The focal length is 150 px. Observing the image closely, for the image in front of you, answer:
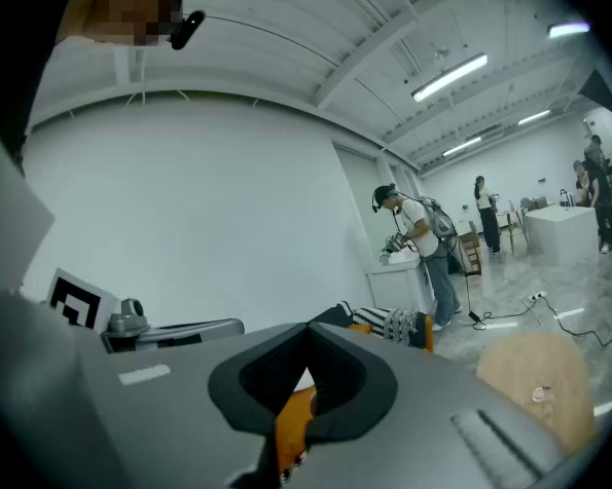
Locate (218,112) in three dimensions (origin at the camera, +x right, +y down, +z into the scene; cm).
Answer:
(-76.6, -115.0, 101.6)

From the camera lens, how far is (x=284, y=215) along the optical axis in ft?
3.728

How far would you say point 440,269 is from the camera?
1.065m

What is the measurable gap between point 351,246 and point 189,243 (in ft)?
4.228

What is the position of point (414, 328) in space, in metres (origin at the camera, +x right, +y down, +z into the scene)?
(0.619, 0.483, 0.720)

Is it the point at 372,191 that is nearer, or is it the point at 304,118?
the point at 304,118

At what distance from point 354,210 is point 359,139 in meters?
1.580

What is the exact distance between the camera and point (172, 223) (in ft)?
2.399

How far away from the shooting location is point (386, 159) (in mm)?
2751

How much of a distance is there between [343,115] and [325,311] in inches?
97.35

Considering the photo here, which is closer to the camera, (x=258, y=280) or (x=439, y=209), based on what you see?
(x=258, y=280)

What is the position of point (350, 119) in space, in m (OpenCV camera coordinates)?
(0.650, -1.877, 1.922)

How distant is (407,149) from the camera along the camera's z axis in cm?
302.9

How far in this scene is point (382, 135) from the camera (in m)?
2.409

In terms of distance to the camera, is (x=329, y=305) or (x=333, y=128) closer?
(x=329, y=305)

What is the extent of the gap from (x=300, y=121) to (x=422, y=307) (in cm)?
230.1

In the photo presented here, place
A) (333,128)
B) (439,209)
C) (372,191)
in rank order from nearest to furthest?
(439,209) → (333,128) → (372,191)

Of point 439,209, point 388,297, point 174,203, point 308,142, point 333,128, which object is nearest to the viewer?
point 174,203

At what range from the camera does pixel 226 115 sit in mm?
1055

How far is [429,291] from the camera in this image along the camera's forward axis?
1312 millimetres

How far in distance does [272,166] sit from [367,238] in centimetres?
119.3

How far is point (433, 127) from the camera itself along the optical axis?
2.204 m

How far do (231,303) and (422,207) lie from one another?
60.31 inches
